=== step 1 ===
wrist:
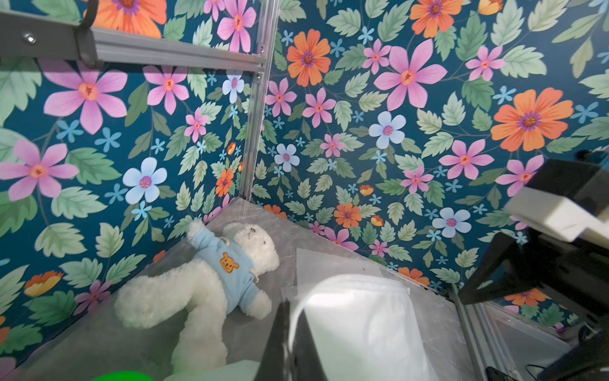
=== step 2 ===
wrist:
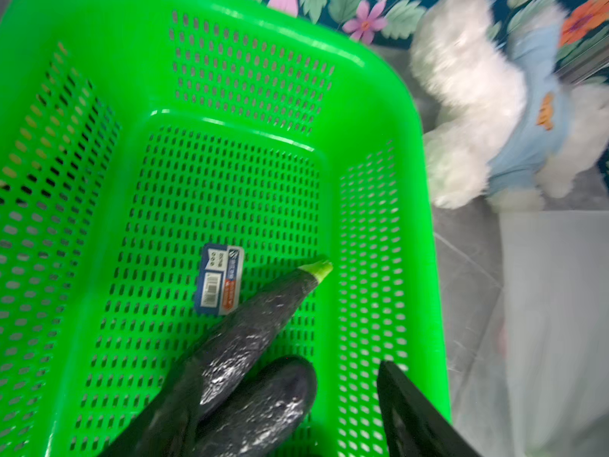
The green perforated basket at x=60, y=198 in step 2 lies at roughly 160 millimetres from the camera.
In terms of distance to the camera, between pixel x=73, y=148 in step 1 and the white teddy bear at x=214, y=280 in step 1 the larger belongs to the white teddy bear at x=214, y=280 in step 1.
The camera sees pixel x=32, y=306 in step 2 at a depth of 147 millimetres.
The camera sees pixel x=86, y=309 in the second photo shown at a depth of 178 millimetres.
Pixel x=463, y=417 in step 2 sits 256 millimetres from the camera.
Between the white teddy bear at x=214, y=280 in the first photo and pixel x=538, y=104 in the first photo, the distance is 715 millimetres.
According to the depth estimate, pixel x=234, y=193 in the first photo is 731 millimetres from the camera.
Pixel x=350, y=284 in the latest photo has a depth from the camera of 220 millimetres.
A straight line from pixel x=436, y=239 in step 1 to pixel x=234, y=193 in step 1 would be 641 millimetres long.
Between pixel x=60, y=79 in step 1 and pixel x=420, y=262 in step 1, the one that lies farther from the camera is pixel x=420, y=262 in step 1.
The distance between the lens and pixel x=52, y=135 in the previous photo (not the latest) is 259 millimetres.
